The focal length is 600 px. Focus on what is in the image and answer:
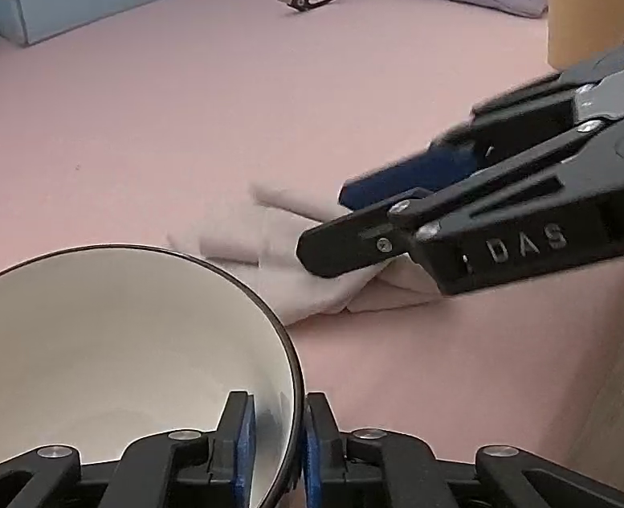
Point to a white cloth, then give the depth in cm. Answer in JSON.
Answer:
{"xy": [250, 228], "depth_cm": 23.3}

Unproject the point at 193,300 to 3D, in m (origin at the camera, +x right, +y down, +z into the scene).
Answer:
(-0.032, 0.012, 0.157)

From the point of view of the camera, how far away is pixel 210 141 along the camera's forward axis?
315mm

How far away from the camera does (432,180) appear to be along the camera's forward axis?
8.26 inches

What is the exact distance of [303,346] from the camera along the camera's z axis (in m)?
0.21

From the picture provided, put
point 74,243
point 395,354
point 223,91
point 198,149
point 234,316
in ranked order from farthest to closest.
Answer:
point 223,91 > point 198,149 > point 74,243 > point 395,354 > point 234,316

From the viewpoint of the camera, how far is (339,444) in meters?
0.11

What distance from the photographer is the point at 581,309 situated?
221 millimetres

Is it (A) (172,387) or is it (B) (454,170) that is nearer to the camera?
(A) (172,387)

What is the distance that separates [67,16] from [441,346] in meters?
0.43

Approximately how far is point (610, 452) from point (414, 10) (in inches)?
32.97

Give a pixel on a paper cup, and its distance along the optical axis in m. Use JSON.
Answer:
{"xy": [593, 0], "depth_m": 0.346}

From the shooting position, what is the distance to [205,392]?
6.11 inches

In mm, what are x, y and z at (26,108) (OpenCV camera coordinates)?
(-187, -98, 358)

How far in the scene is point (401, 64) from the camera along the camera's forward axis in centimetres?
39.0

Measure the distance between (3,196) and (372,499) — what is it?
262 millimetres

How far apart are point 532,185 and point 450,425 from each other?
0.08 metres

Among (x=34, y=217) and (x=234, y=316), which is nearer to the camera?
(x=234, y=316)

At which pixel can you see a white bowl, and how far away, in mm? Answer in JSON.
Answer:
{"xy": [74, 356], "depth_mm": 162}

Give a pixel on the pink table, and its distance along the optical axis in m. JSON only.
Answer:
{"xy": [123, 116], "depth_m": 0.339}

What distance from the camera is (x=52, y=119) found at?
343 millimetres
